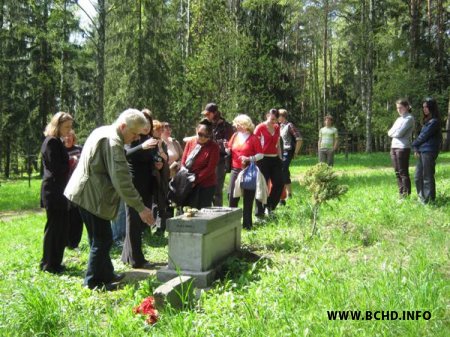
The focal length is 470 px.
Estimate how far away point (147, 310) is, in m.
4.133
